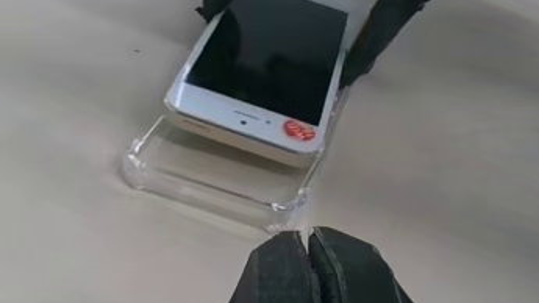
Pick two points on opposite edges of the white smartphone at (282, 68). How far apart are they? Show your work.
Actual span: about 5.4 cm
Endpoints: (199, 40), (338, 88)
Apparent span = sqrt((338 - 199)^2 + (88 - 40)^2) = 147 px
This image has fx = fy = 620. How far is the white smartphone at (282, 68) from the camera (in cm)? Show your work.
Depth = focal length * actual span / apparent span = 620 * 5.4 / 147 = 22.8 cm
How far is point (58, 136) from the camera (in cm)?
19.8
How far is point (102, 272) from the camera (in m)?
0.161
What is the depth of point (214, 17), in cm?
24.1
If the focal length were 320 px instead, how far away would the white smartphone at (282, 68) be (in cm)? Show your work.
Depth = focal length * actual span / apparent span = 320 * 5.4 / 147 = 11.8 cm
